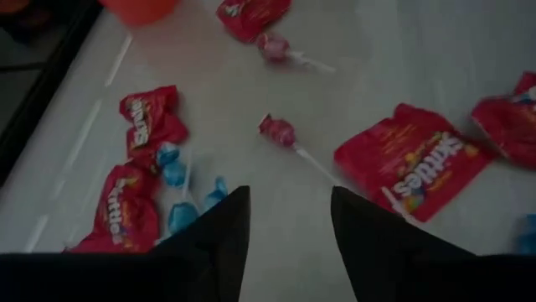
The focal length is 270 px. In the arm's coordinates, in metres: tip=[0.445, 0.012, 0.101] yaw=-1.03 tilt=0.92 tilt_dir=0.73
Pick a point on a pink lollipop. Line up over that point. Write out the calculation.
Pink lollipop: at (278, 132)
Spot straight below the gripper: (319, 249)
Error right in the picture ≈ -0.022 m
Error up in the picture ≈ 0.089 m
Picture right, in the arm's axes = (cos(yaw), sin(yaw)) = (cos(-1.03), sin(-1.03)) = (0.515, -0.857)
Picture up, in the arm's axes = (-sin(yaw), cos(yaw)) = (0.857, 0.515)
Move = error right × picture right + error up × picture up = -0.022 × (0.515, -0.857) + 0.089 × (0.857, 0.515) = (0.065, 0.065) m
Target = tip + move = (0.445, 0.012) + (0.065, 0.065) = (0.510, 0.077) m
Distance to move = √(0.065² + 0.065²) = 0.092 m
Already lined up (within 0.02 m)? 0.092 ≥ 0.02, so no
